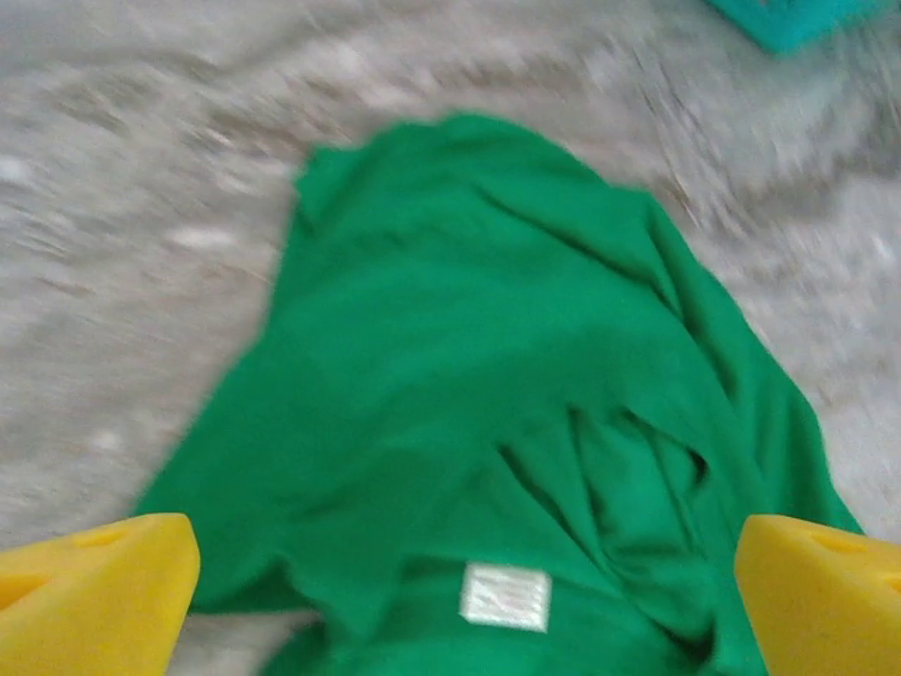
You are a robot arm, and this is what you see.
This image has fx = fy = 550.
Along whichever side is longest, how long is the white neck label (centimeters)? Roughly is fine.
Estimated 3 centimeters.
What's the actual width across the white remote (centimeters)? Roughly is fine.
I don't see any white remote in this image.
